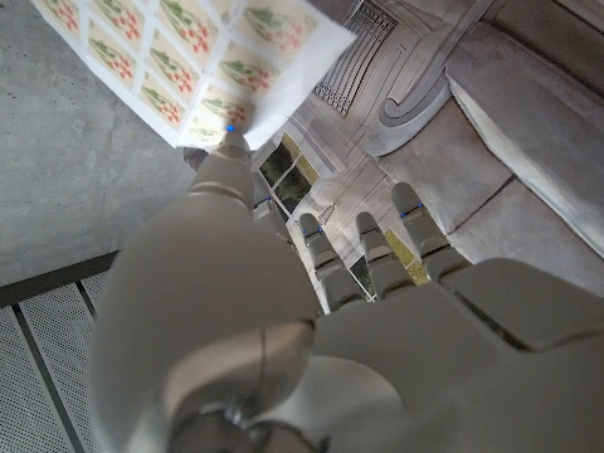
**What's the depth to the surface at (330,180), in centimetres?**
It's roughly 61.5 centimetres from the lens.

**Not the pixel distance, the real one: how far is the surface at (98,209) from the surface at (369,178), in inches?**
That's roughly 39.9 inches.

